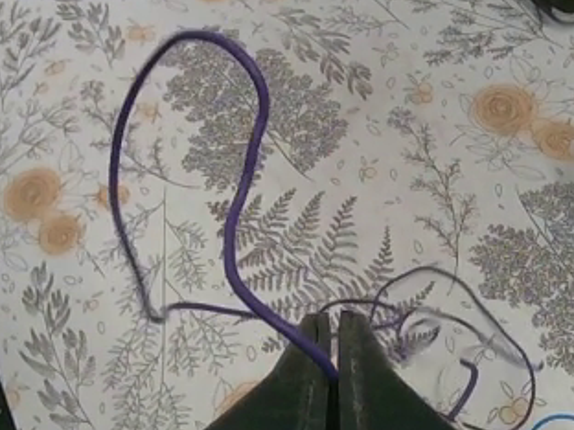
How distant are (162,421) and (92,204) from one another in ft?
0.497

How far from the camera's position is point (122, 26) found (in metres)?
0.542

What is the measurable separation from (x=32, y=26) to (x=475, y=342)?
404 millimetres

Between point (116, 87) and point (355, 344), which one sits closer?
point (355, 344)

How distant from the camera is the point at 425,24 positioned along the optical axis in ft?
1.605

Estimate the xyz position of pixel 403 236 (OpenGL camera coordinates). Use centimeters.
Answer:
(6.7, -1.2, -40.9)

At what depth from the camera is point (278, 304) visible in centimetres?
40.2

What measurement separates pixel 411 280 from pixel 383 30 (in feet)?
0.622

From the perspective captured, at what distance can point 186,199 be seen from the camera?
0.451 metres

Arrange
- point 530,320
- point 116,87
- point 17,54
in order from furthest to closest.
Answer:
point 17,54 > point 116,87 > point 530,320

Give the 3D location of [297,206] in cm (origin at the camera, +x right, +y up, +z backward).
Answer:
(0.7, 0.5, -43.3)

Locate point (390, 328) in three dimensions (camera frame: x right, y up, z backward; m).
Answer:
(0.056, -0.060, -0.382)

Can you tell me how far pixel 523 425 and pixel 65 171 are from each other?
32.1 centimetres

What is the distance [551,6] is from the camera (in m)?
0.455

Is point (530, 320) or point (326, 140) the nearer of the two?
point (530, 320)

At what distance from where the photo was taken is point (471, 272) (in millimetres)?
389

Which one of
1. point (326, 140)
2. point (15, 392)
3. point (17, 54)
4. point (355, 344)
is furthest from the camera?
point (17, 54)

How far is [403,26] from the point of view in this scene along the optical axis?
0.492 m

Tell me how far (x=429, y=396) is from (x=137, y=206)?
0.213 meters

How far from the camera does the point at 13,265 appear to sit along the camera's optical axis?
0.450m

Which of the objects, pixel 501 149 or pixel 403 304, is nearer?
pixel 403 304

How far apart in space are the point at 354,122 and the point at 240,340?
0.516 feet

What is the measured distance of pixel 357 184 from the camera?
1.419 feet
